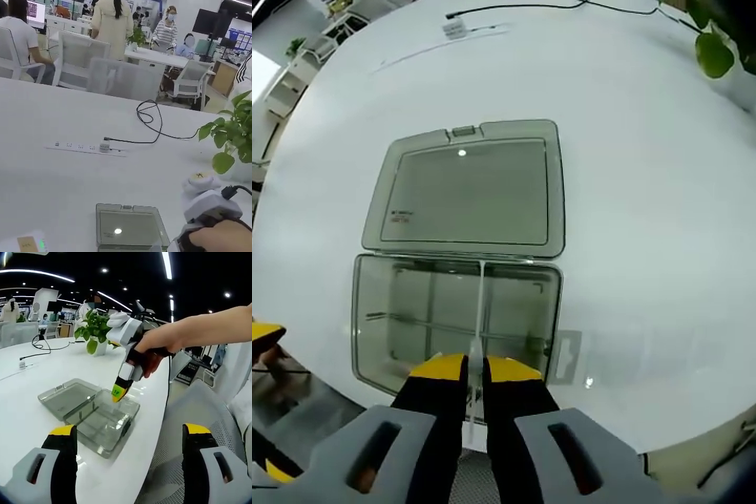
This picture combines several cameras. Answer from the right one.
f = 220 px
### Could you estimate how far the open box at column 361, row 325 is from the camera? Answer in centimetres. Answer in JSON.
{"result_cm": 15.9}

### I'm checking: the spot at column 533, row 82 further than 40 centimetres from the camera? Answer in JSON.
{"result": false}

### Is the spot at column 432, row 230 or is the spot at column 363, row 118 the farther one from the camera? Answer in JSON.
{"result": "spot at column 363, row 118"}

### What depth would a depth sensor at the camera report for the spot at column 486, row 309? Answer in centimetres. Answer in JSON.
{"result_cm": 17.9}

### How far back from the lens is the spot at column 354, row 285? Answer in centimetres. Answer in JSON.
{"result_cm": 15.7}

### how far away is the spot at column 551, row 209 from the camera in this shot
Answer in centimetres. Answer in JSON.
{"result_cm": 15.2}

